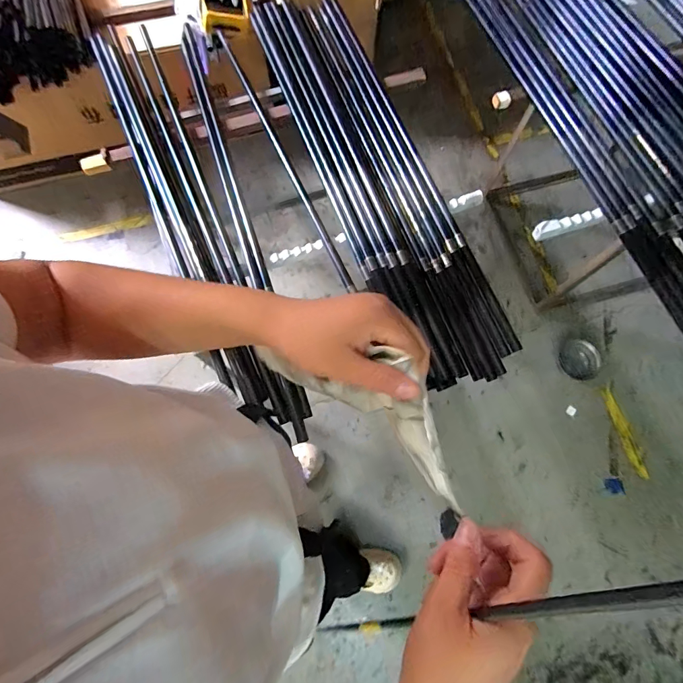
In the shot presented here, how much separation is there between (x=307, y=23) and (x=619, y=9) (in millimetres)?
824

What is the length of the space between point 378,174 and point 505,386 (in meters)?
0.82

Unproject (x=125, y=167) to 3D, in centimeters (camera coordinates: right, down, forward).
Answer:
(-83.2, -67.1, 152.0)

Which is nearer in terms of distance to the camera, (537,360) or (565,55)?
(565,55)

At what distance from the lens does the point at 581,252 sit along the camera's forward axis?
57.57 inches

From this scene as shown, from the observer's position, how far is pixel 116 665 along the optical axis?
177 millimetres

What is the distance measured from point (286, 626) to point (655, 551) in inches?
52.36

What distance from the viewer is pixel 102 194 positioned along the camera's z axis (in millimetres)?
1588

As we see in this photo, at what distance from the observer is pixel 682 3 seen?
1098 mm

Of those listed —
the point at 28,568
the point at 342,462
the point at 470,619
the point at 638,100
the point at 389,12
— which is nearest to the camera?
the point at 28,568

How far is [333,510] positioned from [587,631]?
777 millimetres

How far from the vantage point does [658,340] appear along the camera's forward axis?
4.461 ft

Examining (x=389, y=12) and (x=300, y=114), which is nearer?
(x=300, y=114)

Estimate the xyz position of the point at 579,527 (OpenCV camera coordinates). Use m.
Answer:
(0.698, 0.544, 1.156)

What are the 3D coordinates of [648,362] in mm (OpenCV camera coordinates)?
(1071, 74, 1376)

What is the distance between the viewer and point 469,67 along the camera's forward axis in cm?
150.8

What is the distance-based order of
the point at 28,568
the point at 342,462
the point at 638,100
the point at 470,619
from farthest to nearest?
the point at 342,462, the point at 638,100, the point at 470,619, the point at 28,568

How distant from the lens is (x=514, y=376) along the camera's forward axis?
4.441 ft

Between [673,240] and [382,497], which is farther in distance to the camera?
[382,497]

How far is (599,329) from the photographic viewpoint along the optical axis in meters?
1.35

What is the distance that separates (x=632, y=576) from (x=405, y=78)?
1.57m

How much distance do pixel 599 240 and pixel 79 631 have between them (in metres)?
1.71

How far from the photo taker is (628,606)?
112.9 cm
